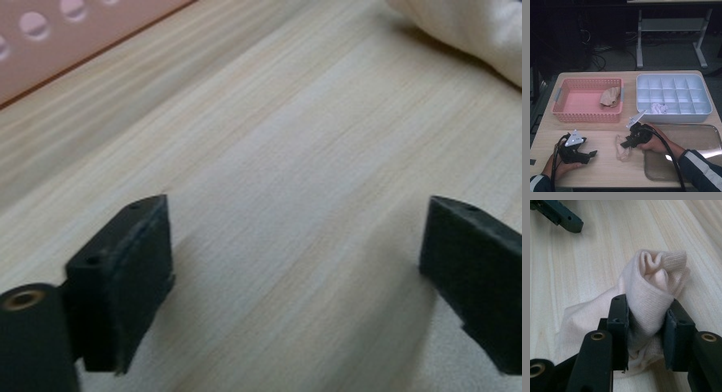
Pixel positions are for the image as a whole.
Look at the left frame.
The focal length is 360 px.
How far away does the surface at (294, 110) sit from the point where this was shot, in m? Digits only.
0.135
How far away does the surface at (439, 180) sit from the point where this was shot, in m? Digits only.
0.120
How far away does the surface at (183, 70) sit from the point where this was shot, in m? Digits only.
0.145
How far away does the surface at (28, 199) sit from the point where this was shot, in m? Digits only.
0.117
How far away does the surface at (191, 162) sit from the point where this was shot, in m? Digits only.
0.124
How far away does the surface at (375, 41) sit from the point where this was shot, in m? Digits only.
0.154
